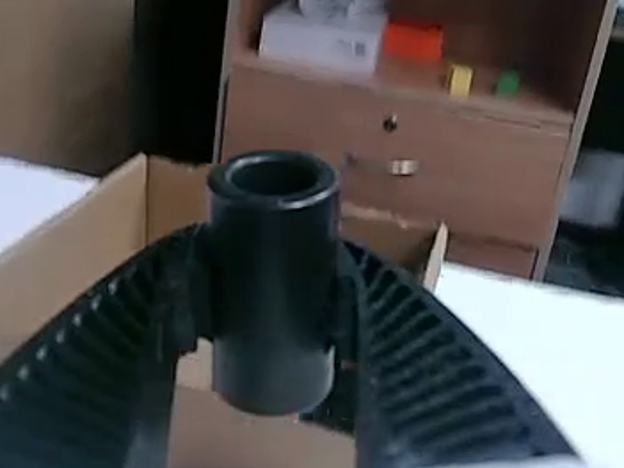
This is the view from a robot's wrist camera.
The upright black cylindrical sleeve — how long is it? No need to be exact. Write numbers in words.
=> five centimetres
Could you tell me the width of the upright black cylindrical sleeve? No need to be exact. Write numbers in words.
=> two centimetres
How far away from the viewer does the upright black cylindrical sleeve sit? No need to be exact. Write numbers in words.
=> twelve centimetres
